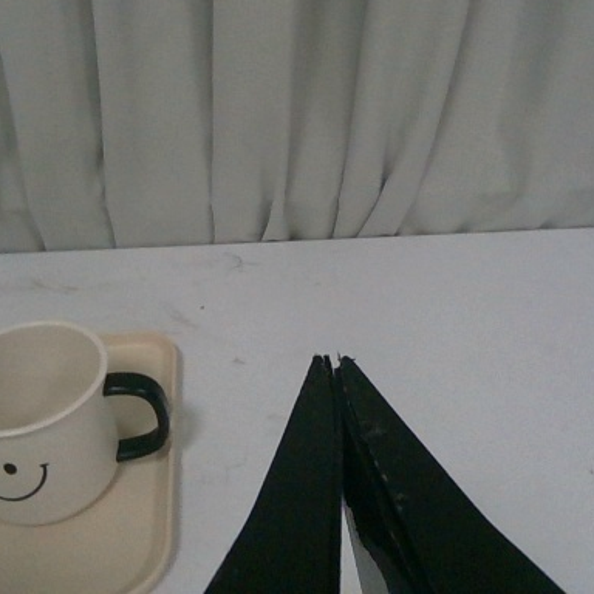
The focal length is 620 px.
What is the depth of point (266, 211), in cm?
60.2
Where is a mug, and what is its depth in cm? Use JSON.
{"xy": [20, 396], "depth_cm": 40.6}
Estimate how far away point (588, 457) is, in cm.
40.0
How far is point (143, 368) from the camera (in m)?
0.477
